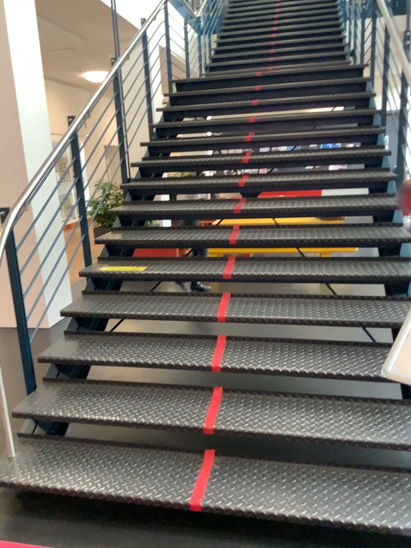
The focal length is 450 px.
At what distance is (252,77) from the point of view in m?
4.82

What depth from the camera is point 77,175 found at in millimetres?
3104

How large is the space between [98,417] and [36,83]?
3228mm

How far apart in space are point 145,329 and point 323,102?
2925 mm

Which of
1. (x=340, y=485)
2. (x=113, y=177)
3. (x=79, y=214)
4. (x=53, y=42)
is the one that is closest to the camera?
(x=340, y=485)

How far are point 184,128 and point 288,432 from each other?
3.16 meters

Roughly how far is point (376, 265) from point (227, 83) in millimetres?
2863

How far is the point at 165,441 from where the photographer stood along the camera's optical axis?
2355 mm

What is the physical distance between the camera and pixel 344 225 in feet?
10.3

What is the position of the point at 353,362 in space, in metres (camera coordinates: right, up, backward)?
(0.76, -0.48, -2.32)

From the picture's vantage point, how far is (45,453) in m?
2.20

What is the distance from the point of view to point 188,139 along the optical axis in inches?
166

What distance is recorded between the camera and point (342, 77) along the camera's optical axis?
14.8 ft

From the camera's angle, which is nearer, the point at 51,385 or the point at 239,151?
the point at 51,385

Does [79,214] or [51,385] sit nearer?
[51,385]

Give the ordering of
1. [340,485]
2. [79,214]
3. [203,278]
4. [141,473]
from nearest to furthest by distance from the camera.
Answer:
1. [340,485]
2. [141,473]
3. [203,278]
4. [79,214]

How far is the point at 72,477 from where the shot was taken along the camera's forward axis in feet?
6.72

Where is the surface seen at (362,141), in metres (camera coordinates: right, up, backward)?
(1.34, 1.08, -3.86)

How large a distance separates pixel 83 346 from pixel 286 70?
3678mm

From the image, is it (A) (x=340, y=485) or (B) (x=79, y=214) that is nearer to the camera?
(A) (x=340, y=485)

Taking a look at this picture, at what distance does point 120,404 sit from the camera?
7.61ft

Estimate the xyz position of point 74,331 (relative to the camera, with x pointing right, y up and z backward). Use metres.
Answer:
(-0.82, -0.41, -2.88)

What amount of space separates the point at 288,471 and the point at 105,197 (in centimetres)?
243
